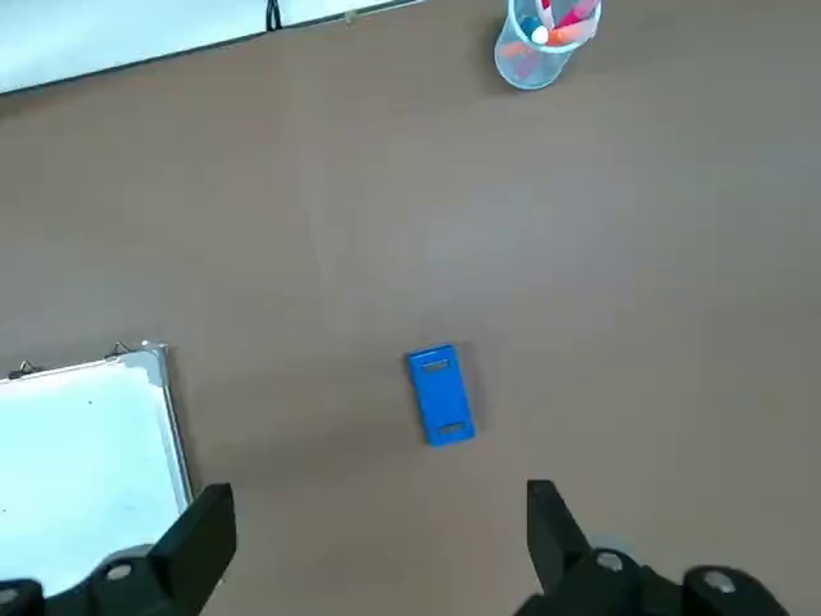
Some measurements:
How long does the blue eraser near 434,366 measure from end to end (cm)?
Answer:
I'd put the blue eraser near 434,366 at 10.8 cm.
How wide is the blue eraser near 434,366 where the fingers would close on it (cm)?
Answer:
5.3 cm or so.
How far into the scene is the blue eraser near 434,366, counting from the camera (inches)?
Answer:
It's 21.8 in away.
